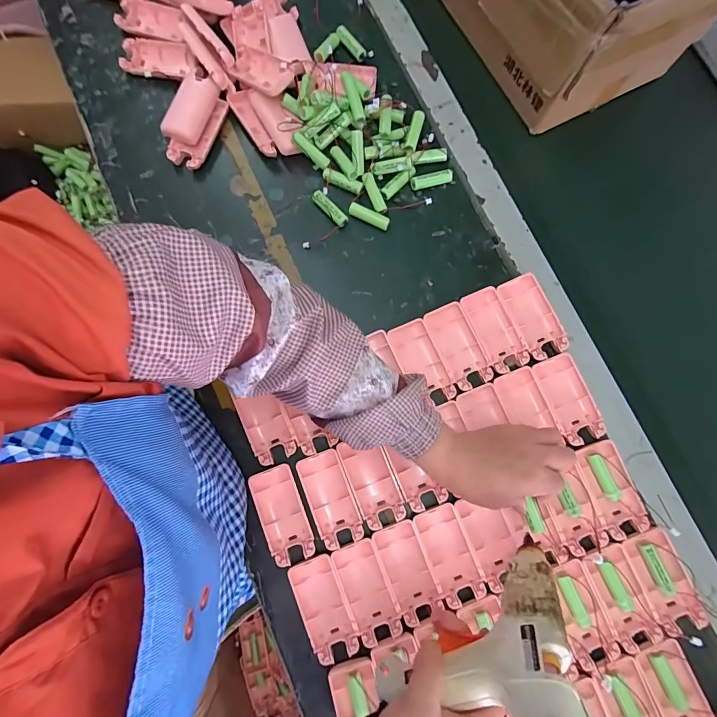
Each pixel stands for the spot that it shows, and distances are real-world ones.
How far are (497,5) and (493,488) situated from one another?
539 mm

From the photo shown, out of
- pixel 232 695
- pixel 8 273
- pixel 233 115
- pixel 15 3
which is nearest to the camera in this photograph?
pixel 8 273

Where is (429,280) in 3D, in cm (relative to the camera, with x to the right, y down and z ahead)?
(8.2, -9.0, 47.1)

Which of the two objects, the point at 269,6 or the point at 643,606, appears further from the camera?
the point at 269,6

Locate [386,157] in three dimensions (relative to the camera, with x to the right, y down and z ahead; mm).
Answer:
(33, -240, 484)

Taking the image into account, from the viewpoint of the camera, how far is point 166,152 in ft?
1.60

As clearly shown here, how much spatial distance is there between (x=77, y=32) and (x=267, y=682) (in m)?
1.06

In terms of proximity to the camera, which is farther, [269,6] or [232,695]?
[232,695]

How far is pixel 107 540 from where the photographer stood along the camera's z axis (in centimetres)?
21.3

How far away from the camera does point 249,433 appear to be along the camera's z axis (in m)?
0.43

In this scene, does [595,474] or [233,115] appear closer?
[595,474]

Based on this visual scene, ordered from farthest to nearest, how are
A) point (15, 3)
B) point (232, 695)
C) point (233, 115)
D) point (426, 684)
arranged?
1. point (15, 3)
2. point (232, 695)
3. point (233, 115)
4. point (426, 684)

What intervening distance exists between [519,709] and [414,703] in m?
0.07

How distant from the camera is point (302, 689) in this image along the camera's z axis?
0.40 metres

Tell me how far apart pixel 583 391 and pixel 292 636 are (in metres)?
0.40

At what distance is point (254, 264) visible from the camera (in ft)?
1.04

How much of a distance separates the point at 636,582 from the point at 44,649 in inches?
18.96

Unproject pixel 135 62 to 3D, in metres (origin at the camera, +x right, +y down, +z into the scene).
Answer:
(-0.283, -0.376, 0.515)

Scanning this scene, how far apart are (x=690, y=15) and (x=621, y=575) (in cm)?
57.1

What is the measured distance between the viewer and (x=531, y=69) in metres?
0.47

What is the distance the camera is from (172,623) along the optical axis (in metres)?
0.21

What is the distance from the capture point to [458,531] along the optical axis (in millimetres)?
415

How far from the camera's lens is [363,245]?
48.1cm
